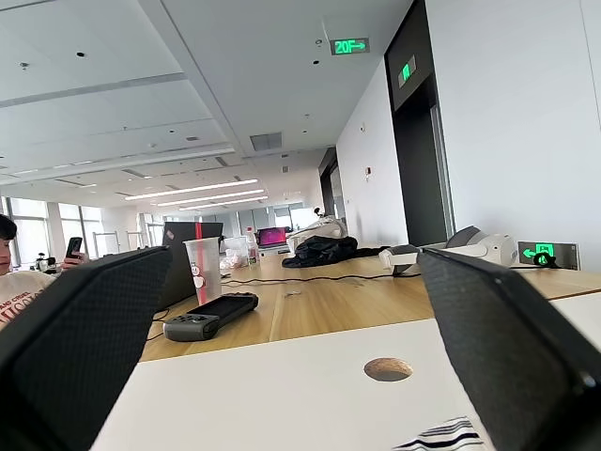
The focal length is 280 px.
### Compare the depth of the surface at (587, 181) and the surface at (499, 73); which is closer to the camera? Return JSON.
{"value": "surface at (587, 181)"}

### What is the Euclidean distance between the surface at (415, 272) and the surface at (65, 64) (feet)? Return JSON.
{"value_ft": 8.9}

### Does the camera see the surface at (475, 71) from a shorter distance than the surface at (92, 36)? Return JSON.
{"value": true}

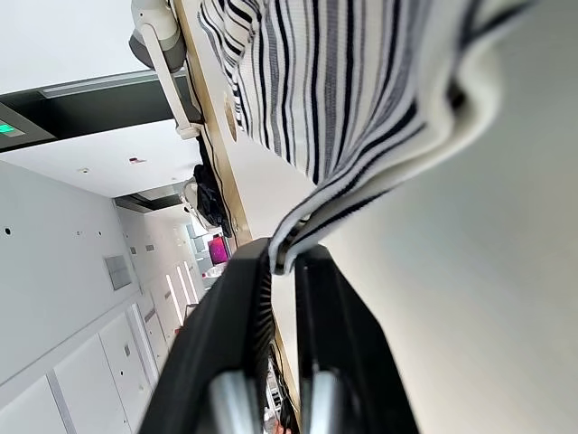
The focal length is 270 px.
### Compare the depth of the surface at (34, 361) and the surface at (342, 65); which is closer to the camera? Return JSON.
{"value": "surface at (342, 65)"}

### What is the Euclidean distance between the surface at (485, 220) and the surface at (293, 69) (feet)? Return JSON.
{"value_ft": 0.3}

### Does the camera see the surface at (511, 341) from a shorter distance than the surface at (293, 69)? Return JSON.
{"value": true}

